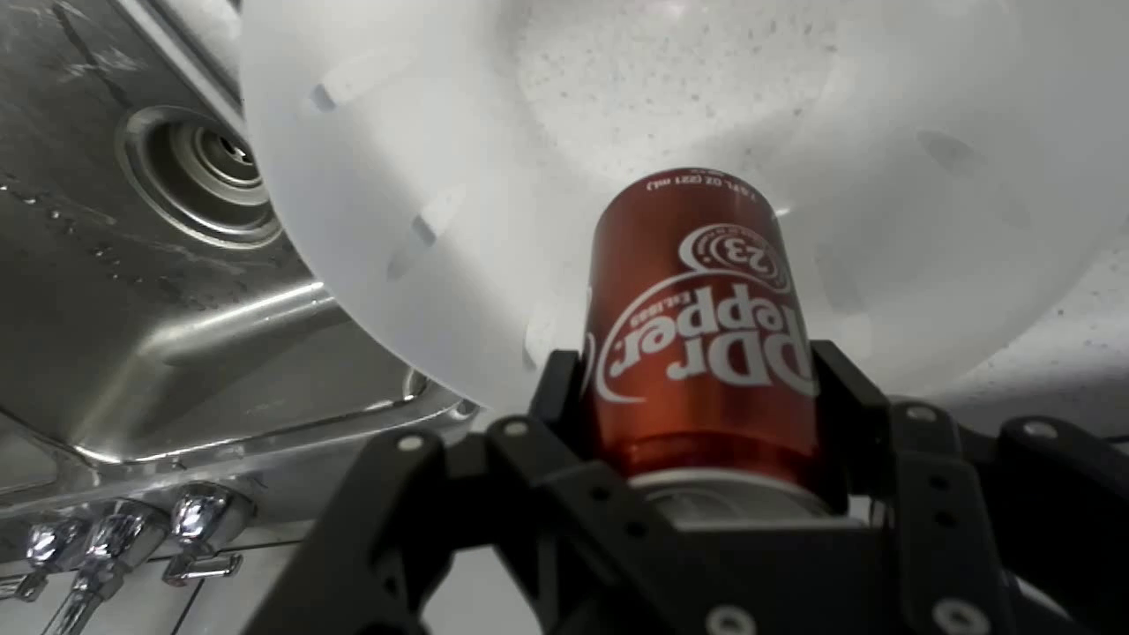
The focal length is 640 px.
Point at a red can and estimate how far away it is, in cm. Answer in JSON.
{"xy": [699, 382], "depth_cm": 12.9}
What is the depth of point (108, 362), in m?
0.524
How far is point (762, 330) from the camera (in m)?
0.140
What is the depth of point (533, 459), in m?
0.109
